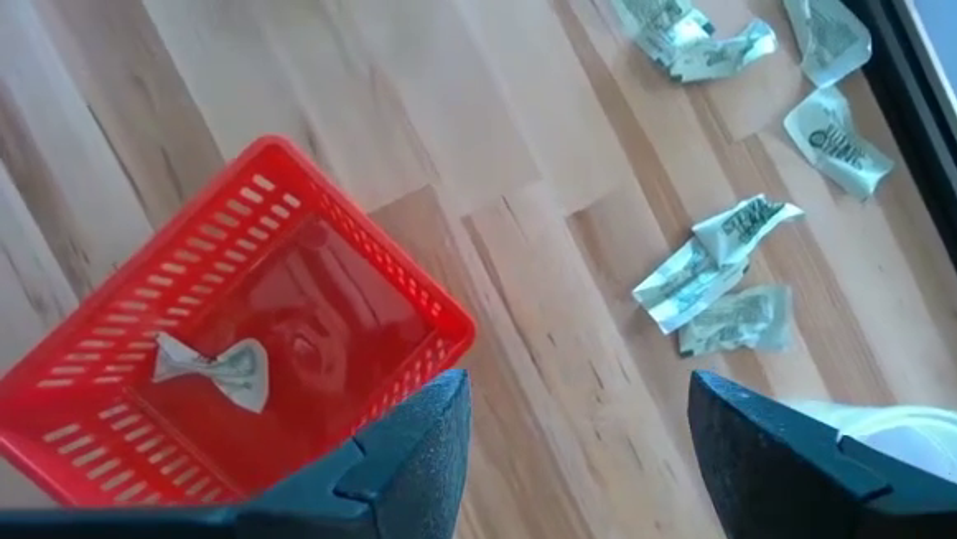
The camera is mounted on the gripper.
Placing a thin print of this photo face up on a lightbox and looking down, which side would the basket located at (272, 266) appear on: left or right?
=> left
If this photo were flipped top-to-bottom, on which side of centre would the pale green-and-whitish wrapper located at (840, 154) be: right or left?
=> right
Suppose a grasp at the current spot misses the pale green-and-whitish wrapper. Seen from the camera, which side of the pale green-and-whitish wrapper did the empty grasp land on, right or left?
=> left
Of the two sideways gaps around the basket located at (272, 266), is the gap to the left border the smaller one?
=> yes
